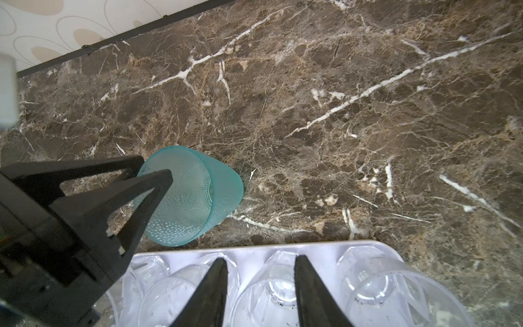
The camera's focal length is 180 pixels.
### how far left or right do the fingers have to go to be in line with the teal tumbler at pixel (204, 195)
left by 45 millimeters

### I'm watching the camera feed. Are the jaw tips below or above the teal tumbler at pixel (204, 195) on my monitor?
below

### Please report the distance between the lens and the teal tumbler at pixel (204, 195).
151 millimeters

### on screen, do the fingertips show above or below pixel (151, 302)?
above

